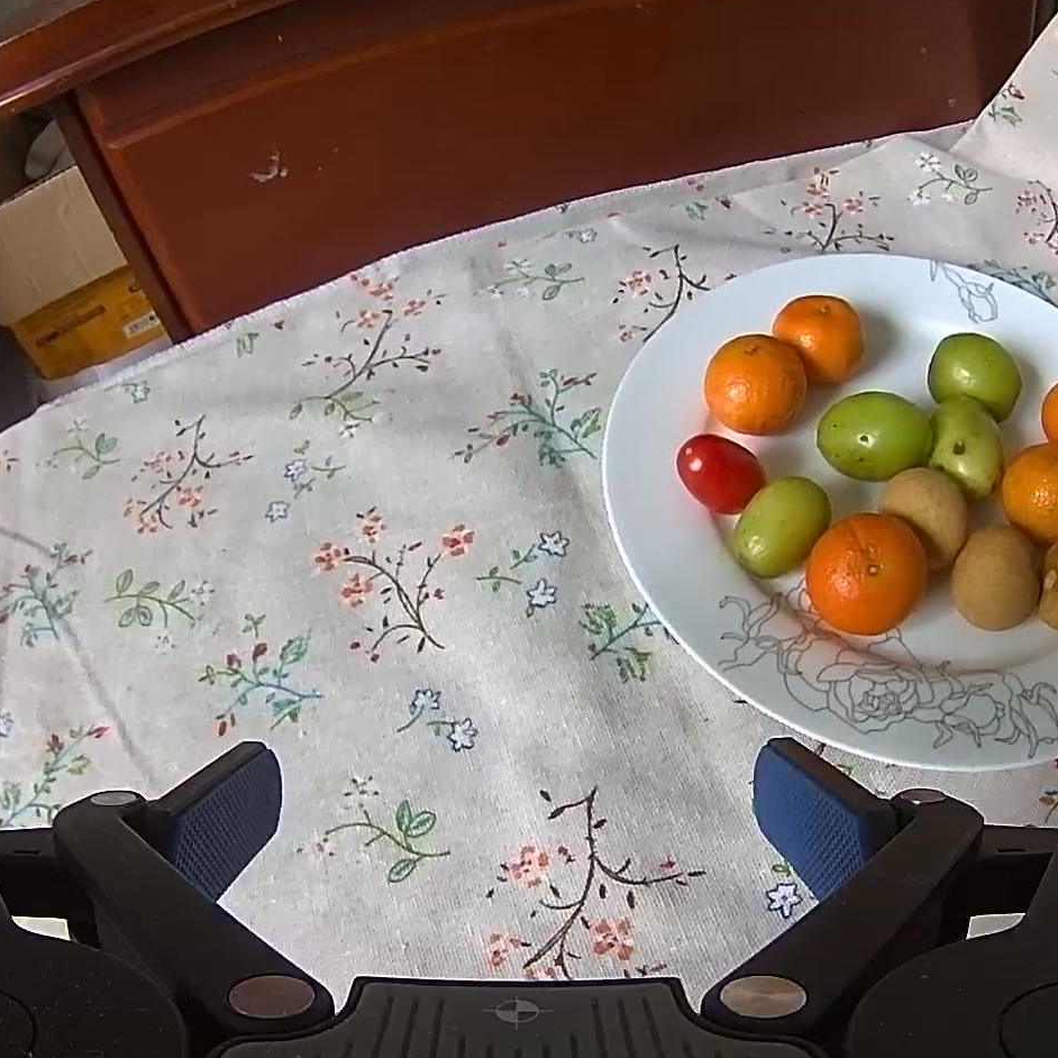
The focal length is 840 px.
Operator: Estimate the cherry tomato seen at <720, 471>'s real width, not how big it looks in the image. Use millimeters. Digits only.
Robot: 25
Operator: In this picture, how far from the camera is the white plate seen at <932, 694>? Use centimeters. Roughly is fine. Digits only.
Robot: 20
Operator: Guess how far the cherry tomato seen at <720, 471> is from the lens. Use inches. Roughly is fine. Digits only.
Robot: 9
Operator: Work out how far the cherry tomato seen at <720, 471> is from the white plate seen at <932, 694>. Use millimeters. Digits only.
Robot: 87
